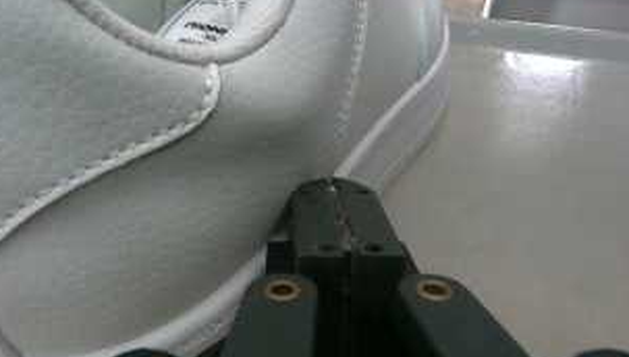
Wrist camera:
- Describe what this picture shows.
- A closed black gripper is in front of a white shoe with visible stitching, which sits on a shiny grey surface.
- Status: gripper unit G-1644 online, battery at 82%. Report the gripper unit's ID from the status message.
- The gripper unit's ID is G-1644.
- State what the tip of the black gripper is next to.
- The tip of the gripper is next to the side of a white shoe.
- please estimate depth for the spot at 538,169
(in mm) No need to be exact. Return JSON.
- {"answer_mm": 184}
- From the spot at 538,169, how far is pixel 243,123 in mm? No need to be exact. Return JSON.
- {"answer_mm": 134}
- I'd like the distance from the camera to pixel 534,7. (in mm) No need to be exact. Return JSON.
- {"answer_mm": 1542}
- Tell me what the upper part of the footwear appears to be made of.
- It appears to be made of leather or a leather-like synthetic material.
